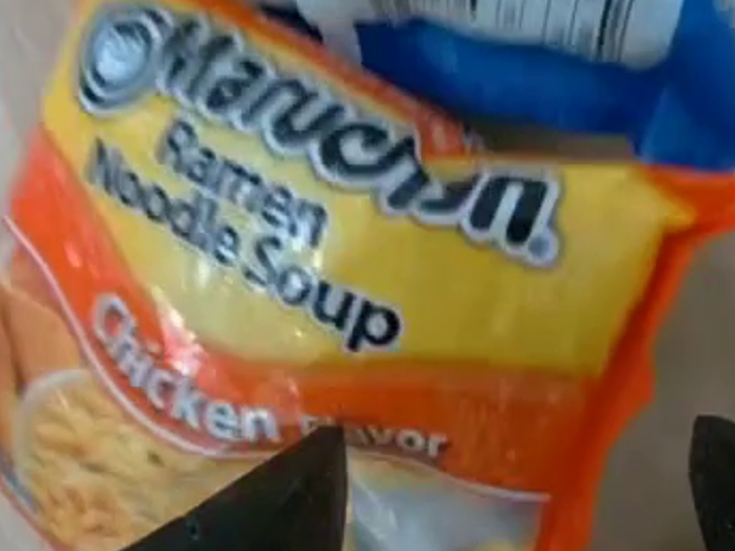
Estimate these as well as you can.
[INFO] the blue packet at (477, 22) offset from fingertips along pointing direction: 1.6 centimetres
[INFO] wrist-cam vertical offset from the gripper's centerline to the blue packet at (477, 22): Up 6.5 centimetres
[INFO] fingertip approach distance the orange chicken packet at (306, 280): 0.7 centimetres
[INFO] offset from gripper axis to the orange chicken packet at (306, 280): Left 3.3 centimetres and up 2.8 centimetres
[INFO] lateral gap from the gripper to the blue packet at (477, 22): Left 0.7 centimetres
